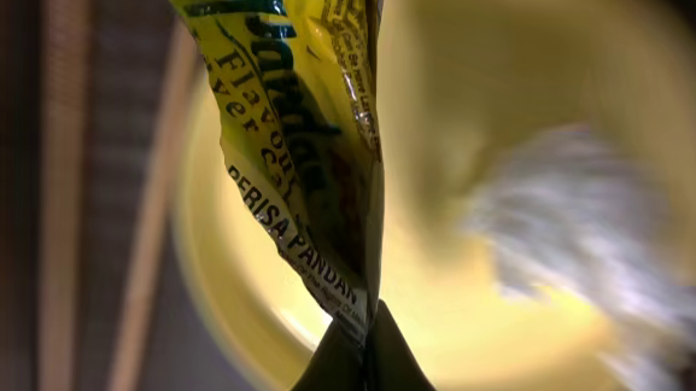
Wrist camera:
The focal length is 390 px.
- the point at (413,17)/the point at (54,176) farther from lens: The point at (54,176).
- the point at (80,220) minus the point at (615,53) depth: 6cm.
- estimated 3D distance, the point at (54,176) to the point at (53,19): 7cm.
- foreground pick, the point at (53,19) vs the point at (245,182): The point at (245,182).
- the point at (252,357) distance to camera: 16cm.
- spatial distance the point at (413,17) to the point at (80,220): 18cm.
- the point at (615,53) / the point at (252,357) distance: 18cm.
